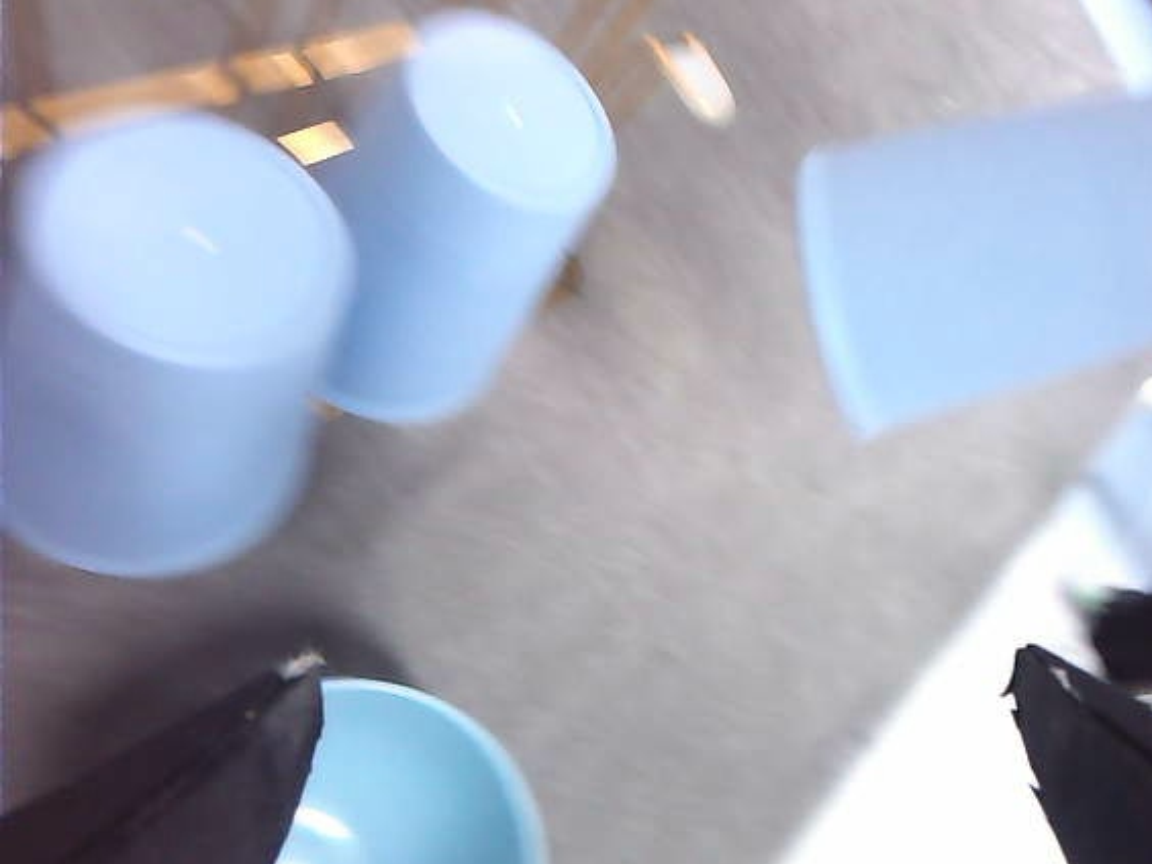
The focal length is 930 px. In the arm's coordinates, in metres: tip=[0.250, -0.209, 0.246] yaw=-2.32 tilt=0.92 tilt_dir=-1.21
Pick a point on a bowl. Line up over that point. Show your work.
Bowl: at (411, 826)
Where the gripper would land: (334, 804)
Error right in the picture ≈ 0.023 m
Error up in the picture ≈ -0.006 m
Picture right, in the arm's axes = (cos(yaw), sin(yaw)) = (cos(-2.32), sin(-2.32)) = (-0.681, -0.732)
Picture up, in the arm's axes = (-sin(yaw), cos(yaw)) = (0.732, -0.681)
Move = error right × picture right + error up × picture up = 0.023 × (-0.681, -0.732) + (-0.006) × (0.732, -0.681) = (-0.020, -0.013) m
Goal = tip + move = (0.250, -0.209) + (-0.020, -0.013) = (0.230, -0.222) m
Distance to move = √((-0.020)² + (-0.013)²) = 0.024 m
Lined up already (within 0.02 m)? 0.024 ≥ 0.02, so no
